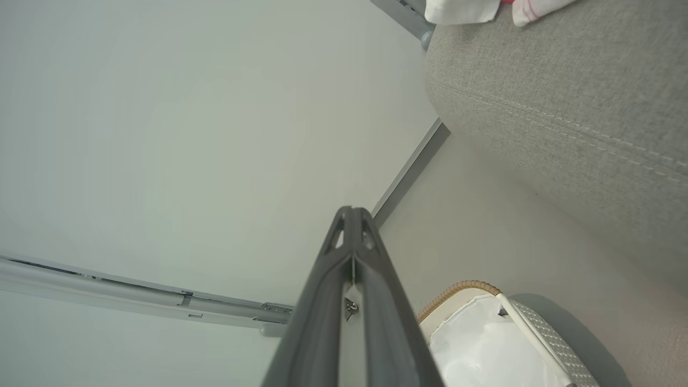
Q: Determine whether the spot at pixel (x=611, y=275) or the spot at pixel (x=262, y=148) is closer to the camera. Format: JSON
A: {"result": "spot at pixel (x=611, y=275)"}
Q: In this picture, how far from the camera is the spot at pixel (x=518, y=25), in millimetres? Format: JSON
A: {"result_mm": 203}
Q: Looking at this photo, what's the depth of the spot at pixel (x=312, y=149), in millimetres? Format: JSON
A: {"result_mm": 697}
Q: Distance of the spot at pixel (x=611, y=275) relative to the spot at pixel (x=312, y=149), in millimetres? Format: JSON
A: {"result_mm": 637}
